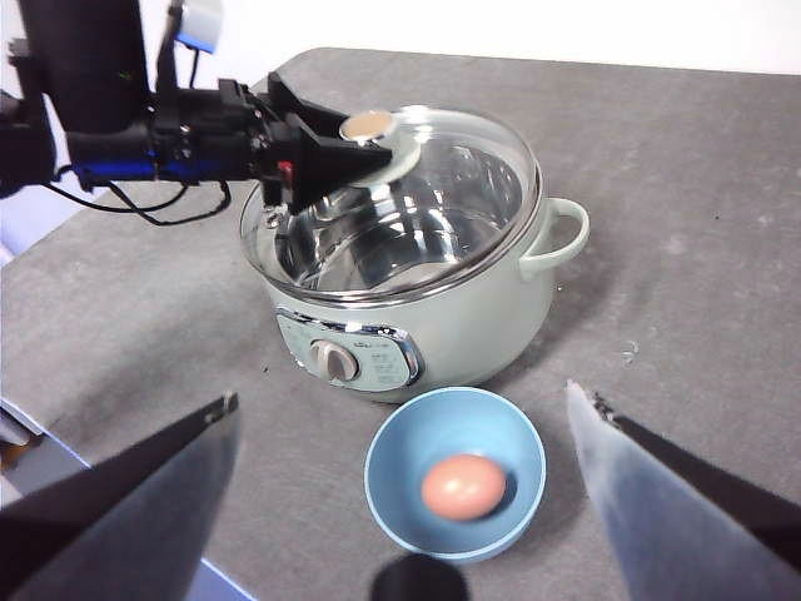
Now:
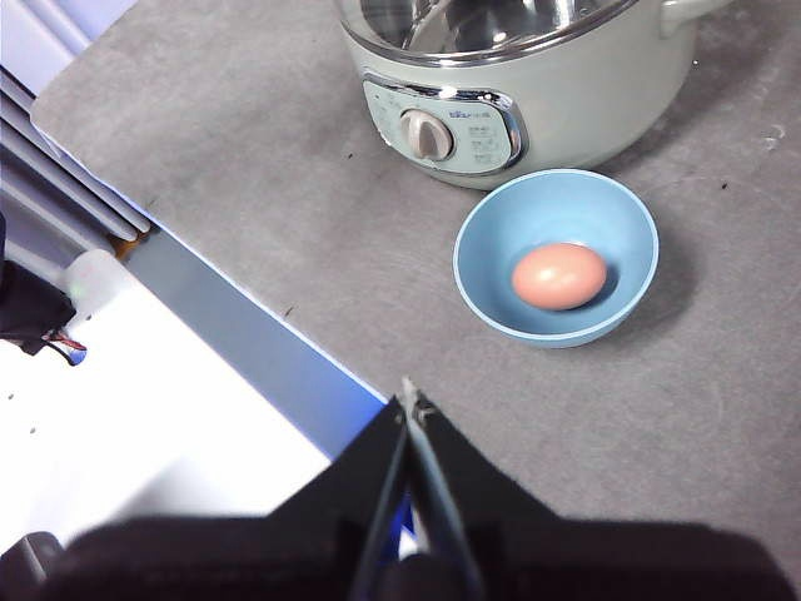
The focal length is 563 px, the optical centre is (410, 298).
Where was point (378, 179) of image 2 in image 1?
[292, 392]
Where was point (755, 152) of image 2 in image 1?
[617, 364]
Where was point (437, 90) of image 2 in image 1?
[342, 325]
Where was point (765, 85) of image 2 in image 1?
[617, 308]
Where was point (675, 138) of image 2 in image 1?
[550, 352]
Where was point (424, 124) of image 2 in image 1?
[332, 352]
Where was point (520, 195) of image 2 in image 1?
[421, 412]
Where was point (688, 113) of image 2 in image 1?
[559, 330]
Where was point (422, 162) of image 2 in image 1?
[331, 382]
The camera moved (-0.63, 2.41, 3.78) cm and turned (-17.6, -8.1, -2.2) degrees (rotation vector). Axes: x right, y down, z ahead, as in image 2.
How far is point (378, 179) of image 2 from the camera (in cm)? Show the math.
In image 1: (292, 392)
Lens distortion: small
Without the rotation = (292, 392) rotated by (17.6, 8.1, 2.2) degrees = (374, 214)
Parallax in y = 214 − 179 = 35 px
Pixels from centre = 214 − 298 = -84 px
Depth = (focal length × move down − pixels from centre × move ahead) ÷ parallax = (563 × 2.41 − (-84) × 3.78) ÷ 35 = (1356.83 − (-317.52)) ÷ 35 = 1674.35 ÷ 35 = 47.8 cm
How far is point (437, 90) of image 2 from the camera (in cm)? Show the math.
In image 1: (342, 325)
Lens distortion: small
Without the rotation = (342, 325) rotated by (17.6, 8.1, 2.2) degrees = (424, 148)
Parallax in y = 148 − 90 = 58 px
Pixels from centre = 148 − 298 = -150 px
Depth = (focal length × move down − pixels from centre × move ahead) ÷ parallax = (563 × 2.41 − (-150) × 3.78) ÷ 58 = (1356.83 − (-567)) ÷ 58 = 1923.83 ÷ 58 = 33.2 cm
